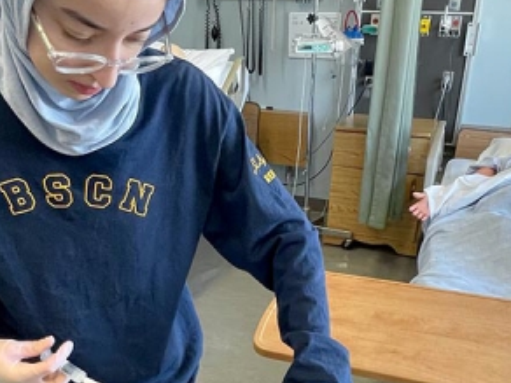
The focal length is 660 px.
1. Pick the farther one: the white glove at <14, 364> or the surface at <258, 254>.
The surface at <258, 254>.
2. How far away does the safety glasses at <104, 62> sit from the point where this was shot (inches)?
Approximately 32.8 inches.
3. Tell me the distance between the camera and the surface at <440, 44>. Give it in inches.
Approximately 111.7 inches.
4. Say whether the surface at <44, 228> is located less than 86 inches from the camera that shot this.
Yes.
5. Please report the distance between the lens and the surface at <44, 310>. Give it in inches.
Approximately 37.6 inches.
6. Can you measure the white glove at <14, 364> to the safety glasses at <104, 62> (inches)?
Approximately 15.9 inches.
